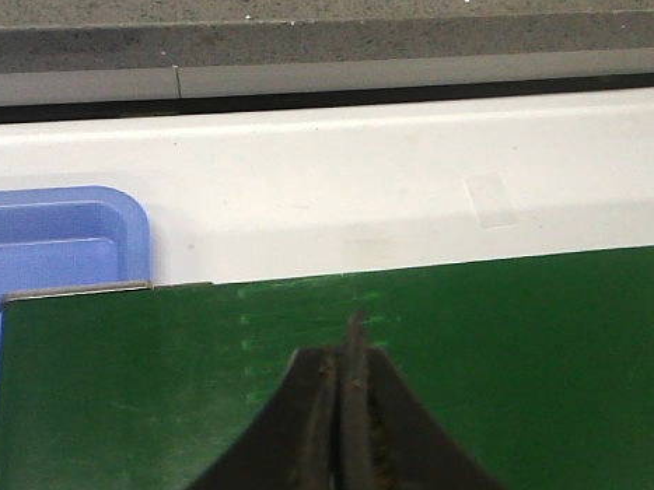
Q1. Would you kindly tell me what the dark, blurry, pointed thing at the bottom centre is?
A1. It appears to be the robot's own gripper.

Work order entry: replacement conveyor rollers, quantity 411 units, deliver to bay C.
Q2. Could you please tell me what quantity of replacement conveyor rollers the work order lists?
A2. 411 units

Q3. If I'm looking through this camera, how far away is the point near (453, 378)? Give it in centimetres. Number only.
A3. 37.9

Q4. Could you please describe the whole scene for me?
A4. A dark, blurry gripper points in from the bottom of the view over a flat green surface, with part of a blue, tray-like object at the left. Beyond them is a plain white surface with a small pale rectangular patch on it. A speckled grey band runs along the top.

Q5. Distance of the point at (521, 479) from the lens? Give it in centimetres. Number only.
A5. 35.4

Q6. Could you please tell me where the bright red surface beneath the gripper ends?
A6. The surface beneath the gripper is actually green, and it ends where the white surface begins.

